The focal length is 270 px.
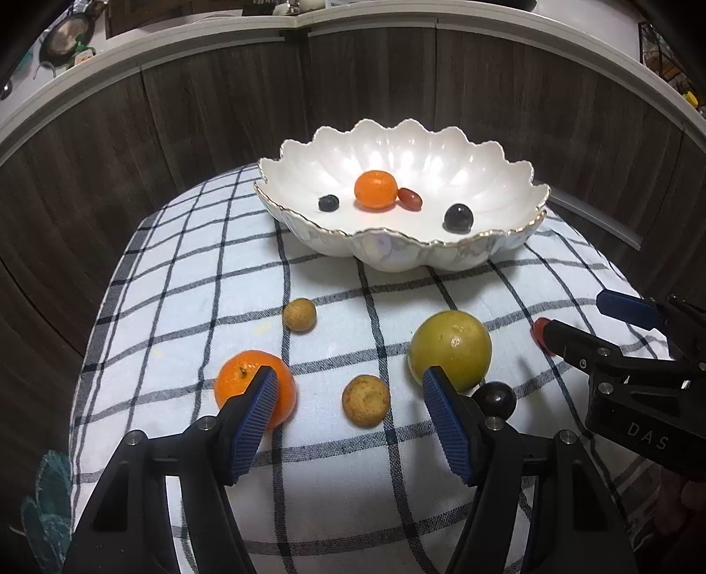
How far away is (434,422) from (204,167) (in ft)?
2.101

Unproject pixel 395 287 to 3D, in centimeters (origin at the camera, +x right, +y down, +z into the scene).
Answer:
(3.6, -1.0, 20.9)

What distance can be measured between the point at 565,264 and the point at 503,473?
0.252m

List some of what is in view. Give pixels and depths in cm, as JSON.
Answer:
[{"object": "checked cloth", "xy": [185, 282], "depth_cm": 22.4}, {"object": "mandarin", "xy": [375, 189], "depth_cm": 25.1}, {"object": "small brown fruit", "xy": [366, 399], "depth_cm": 12.9}, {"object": "yellow-green fruit", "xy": [449, 347], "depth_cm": 12.6}, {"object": "dark grape", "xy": [493, 397], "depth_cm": 12.1}, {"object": "white scalloped bowl", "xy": [521, 230], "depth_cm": 15.5}]

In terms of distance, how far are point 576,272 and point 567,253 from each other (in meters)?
0.029

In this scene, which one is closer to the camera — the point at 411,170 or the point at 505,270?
the point at 505,270

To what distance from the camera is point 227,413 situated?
80 mm

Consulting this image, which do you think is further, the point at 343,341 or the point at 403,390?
the point at 343,341

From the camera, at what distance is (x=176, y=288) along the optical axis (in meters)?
0.220

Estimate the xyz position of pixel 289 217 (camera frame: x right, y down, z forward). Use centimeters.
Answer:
(-3.8, -5.3, 16.5)

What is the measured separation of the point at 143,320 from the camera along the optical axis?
0.195 metres

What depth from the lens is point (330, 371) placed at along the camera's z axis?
16.5cm

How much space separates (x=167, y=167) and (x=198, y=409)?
0.518 metres

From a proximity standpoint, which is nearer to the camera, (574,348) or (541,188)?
(574,348)

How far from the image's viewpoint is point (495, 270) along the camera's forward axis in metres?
0.214

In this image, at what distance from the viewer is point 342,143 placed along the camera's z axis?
0.316 metres

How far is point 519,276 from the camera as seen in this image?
20.7 cm

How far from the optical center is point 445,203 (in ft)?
0.919
